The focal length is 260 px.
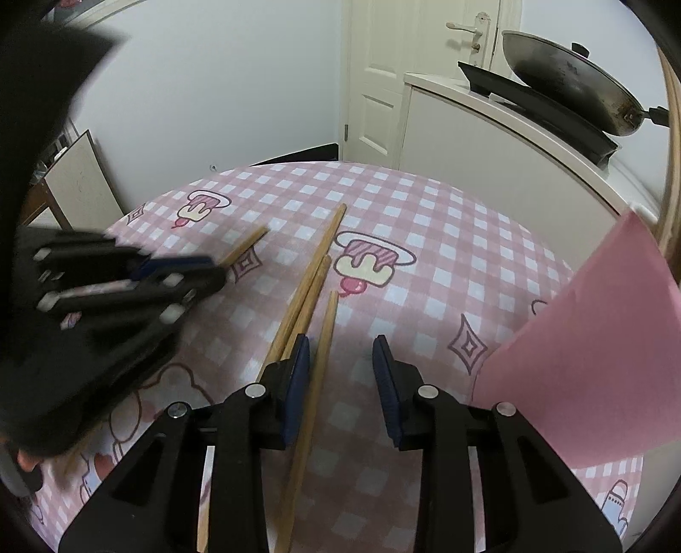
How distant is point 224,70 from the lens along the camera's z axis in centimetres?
88.7

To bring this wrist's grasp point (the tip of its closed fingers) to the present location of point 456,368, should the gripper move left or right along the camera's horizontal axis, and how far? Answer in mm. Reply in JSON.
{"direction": "right", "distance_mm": 59}

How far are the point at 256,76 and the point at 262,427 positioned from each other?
1.458 metres

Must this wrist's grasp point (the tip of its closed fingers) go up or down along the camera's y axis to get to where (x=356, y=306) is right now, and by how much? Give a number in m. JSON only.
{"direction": "up", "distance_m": 0.020}

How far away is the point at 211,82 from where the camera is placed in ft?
2.955

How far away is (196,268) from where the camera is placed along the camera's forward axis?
0.123m

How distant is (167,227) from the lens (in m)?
0.183

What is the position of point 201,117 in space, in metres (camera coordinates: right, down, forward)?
(-0.694, -0.809, 1.017)

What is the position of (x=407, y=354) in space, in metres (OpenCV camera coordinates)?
(0.034, 0.039, 0.125)

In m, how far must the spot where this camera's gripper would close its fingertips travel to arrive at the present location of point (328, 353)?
0.007

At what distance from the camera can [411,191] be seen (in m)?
0.211

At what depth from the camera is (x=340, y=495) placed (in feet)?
0.273

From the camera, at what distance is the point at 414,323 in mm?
136

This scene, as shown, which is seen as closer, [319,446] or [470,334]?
[319,446]

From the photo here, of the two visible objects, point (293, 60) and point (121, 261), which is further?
point (293, 60)

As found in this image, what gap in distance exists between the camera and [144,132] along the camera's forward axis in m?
0.888

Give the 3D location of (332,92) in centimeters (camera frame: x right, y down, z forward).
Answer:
(-3.8, -106.1, 124.8)

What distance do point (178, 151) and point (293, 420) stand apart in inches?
58.26

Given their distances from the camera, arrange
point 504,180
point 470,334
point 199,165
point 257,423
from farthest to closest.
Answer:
point 199,165
point 504,180
point 470,334
point 257,423

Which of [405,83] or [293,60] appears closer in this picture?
[405,83]

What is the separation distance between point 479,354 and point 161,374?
6.82 inches

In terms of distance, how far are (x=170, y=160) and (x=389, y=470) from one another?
1524 millimetres

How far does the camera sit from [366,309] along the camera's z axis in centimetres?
14.2

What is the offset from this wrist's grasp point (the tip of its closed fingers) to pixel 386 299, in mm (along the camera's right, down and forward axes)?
(25, -24, 16)

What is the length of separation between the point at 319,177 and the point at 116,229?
0.679 feet

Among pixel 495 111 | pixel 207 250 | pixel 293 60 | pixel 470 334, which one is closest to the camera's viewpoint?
pixel 470 334
